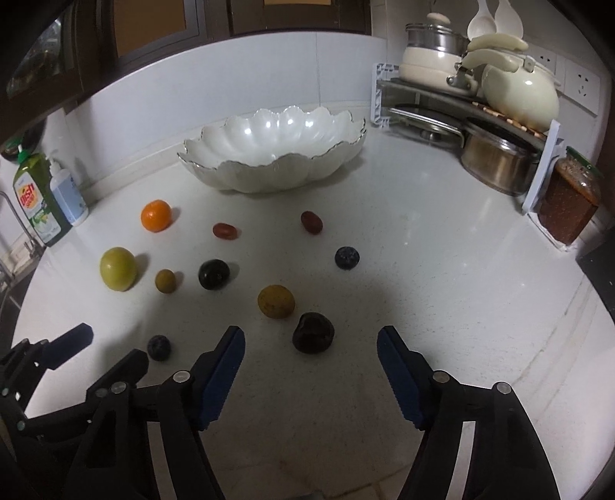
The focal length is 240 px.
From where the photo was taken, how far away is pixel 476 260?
20.9 cm

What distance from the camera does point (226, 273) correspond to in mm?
198

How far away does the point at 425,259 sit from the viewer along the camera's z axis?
0.700 ft

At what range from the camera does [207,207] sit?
29.3 centimetres

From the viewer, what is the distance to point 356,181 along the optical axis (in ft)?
1.03

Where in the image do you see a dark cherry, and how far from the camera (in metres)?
(311,332), 0.150 metres

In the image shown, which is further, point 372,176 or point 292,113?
point 292,113

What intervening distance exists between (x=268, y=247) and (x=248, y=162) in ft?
0.68

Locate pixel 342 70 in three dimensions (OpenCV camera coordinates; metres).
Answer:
(0.073, -0.451, 0.413)

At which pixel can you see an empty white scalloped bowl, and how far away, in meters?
(215,154), 0.357 meters

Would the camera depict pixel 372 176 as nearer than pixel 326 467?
No

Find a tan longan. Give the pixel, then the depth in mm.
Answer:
(276, 301), 168 mm

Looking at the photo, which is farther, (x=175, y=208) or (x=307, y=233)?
(x=175, y=208)

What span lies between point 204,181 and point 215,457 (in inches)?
11.66

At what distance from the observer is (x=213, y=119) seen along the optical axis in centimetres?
41.0

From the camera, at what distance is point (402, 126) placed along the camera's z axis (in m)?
0.51

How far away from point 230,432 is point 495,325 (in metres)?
0.23

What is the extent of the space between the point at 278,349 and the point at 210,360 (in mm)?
89

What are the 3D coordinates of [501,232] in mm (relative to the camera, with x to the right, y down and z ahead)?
(250, -41, 236)

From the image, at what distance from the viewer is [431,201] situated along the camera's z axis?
0.915ft
